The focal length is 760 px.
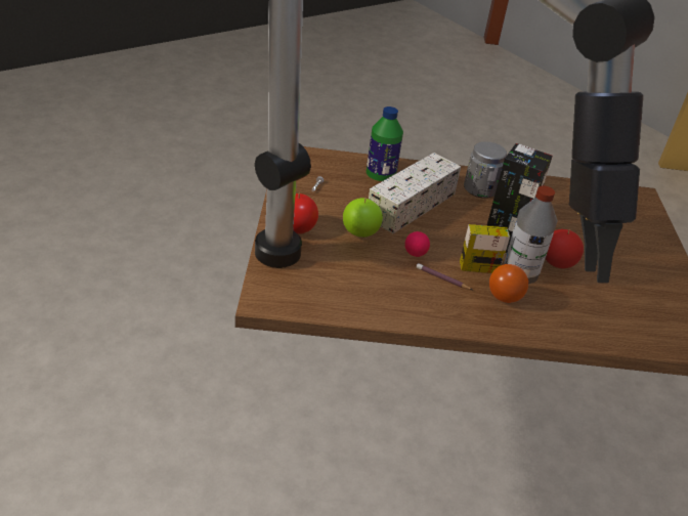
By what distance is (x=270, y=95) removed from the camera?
1.14m

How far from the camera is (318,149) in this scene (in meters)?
1.64

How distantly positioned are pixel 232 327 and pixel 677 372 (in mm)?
1447

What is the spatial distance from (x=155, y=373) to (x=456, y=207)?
1.11 m

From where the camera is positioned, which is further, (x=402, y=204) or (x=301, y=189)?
(x=301, y=189)

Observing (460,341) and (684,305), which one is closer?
(460,341)

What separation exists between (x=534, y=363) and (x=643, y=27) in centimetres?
170.1

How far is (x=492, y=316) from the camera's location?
1273mm

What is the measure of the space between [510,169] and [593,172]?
50.5 cm

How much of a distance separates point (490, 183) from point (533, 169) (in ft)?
0.78

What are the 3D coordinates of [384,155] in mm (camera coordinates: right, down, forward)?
(82, -208, 1529)

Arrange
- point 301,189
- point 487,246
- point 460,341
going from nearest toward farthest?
point 460,341, point 487,246, point 301,189

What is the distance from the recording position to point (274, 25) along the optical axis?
1073 millimetres

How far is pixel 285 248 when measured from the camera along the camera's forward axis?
1306 mm

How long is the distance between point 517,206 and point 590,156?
52.2 cm

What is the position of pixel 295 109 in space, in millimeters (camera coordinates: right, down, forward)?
(-74, -227, 1155)

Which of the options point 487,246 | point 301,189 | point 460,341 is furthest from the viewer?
point 301,189

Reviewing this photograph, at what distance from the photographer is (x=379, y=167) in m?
1.55

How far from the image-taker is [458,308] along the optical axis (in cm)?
128.1

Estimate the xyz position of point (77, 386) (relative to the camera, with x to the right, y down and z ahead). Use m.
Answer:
(-0.743, 0.358, 2.135)

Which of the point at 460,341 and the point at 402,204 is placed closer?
the point at 460,341

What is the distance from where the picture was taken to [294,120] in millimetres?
1165

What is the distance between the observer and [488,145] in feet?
5.03
